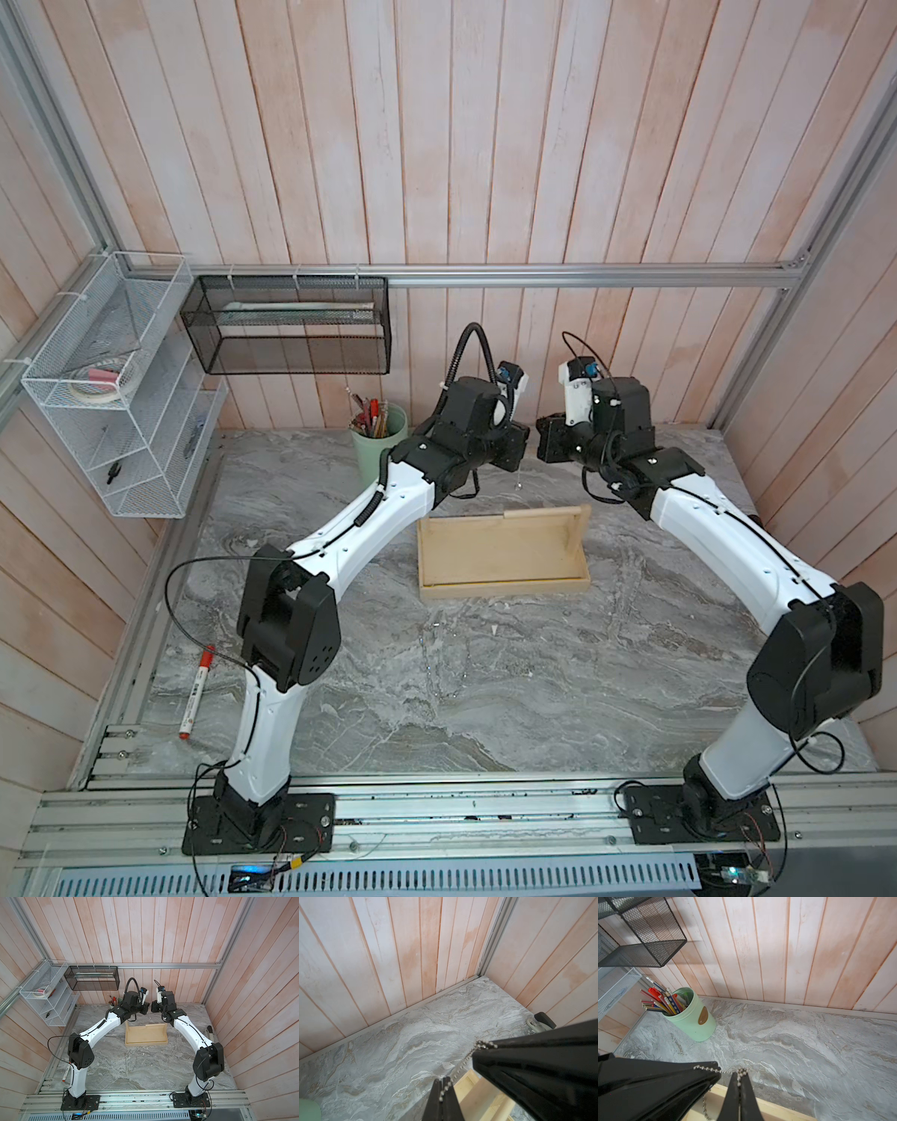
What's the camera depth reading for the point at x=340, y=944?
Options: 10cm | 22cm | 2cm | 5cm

22cm

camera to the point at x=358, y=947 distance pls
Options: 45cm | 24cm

24cm

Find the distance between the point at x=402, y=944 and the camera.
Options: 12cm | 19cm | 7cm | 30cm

30cm

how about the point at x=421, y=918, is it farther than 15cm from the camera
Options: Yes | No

Yes

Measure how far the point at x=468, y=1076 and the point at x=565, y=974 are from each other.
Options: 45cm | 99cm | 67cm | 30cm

45cm

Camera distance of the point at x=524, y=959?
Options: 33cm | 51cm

51cm

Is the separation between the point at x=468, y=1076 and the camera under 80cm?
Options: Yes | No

Yes

